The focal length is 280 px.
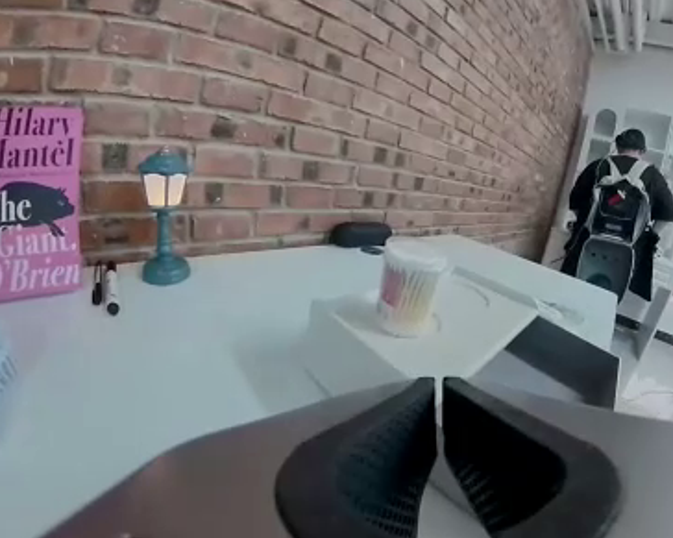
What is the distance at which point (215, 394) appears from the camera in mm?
253

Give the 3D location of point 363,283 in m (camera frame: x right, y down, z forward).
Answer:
(0.046, 0.026, 0.498)

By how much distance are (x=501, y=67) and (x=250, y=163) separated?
1.012 metres

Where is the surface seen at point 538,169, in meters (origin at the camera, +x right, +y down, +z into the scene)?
(1.231, -0.635, 1.362)

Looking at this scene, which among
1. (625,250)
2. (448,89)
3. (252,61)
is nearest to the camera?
(252,61)

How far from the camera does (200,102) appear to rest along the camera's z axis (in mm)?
431

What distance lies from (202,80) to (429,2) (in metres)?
0.615

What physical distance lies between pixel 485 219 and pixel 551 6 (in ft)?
4.265

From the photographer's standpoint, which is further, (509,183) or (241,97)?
(509,183)

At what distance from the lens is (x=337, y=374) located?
24.1 centimetres

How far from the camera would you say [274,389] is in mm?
267

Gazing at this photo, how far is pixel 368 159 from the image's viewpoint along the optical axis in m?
0.664

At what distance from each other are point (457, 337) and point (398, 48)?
691 mm

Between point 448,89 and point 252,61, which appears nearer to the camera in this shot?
point 252,61

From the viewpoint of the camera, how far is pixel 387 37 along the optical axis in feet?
1.760

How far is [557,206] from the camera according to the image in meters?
1.896

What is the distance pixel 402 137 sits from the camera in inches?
27.19

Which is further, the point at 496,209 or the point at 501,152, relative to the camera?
the point at 496,209

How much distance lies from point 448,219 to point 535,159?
92.4 cm

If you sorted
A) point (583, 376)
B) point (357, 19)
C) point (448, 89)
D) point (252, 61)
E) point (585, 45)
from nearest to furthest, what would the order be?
point (583, 376), point (252, 61), point (357, 19), point (448, 89), point (585, 45)

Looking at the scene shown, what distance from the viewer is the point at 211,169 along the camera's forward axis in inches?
19.23

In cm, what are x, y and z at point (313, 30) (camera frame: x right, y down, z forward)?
(-7.9, -45.8, 45.9)

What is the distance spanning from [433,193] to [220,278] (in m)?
0.684
